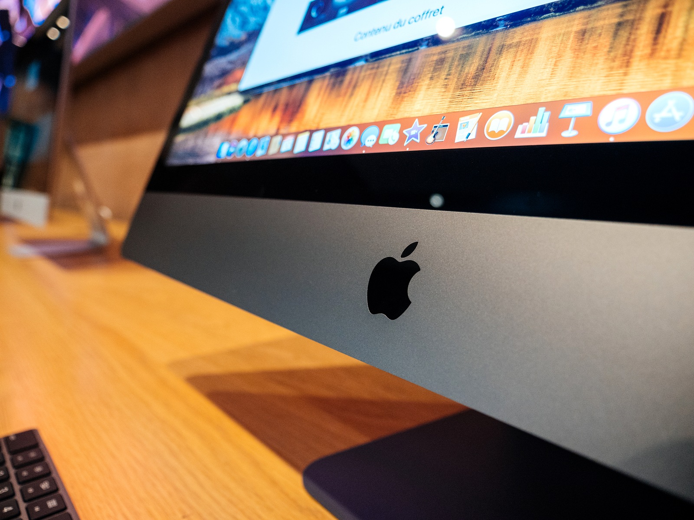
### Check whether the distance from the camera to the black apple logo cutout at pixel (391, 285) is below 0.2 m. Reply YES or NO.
NO

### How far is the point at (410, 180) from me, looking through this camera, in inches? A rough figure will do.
10

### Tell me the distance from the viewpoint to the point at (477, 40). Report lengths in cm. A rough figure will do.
25

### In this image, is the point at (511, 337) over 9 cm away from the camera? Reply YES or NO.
YES

